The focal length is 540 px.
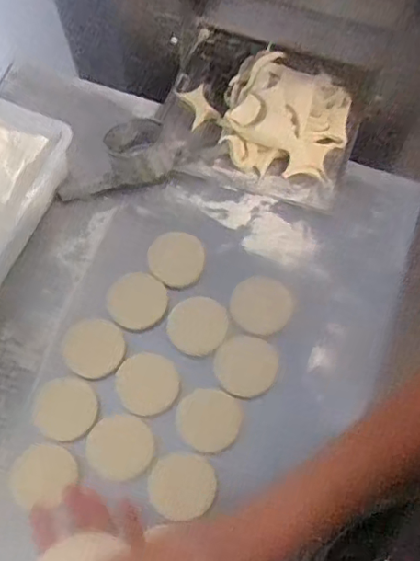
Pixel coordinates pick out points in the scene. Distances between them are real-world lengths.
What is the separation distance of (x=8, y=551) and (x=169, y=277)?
468 millimetres

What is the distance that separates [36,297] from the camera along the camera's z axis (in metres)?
0.875

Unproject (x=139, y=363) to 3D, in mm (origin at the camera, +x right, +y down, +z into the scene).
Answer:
(-110, 131, 826)

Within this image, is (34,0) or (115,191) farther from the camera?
(34,0)

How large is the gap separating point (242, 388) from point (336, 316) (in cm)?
18.9

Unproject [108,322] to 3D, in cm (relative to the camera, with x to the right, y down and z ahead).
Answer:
(-16.1, 6.9, 85.5)

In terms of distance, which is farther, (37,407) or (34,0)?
(34,0)

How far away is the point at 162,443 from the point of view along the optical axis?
0.764m

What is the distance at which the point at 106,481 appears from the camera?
0.727 meters

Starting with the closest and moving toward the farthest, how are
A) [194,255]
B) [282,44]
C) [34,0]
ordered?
[194,255], [282,44], [34,0]

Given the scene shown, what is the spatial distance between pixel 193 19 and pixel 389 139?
0.442m

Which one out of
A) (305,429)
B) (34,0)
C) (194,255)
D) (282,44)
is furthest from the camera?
(34,0)

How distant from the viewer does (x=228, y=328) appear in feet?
2.775

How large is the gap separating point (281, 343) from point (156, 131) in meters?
0.426

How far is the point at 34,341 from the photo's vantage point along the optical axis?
2.753 ft

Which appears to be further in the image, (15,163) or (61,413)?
(15,163)

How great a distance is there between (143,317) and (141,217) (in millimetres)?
184

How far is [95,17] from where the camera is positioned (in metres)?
1.203

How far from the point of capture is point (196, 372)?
32.37 inches

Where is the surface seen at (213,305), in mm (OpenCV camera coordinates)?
(6, 43, 863)

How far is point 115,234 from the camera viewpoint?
91.6 centimetres

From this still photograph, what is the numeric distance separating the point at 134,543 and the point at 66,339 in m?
0.437

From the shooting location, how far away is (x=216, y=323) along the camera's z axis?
0.849 meters
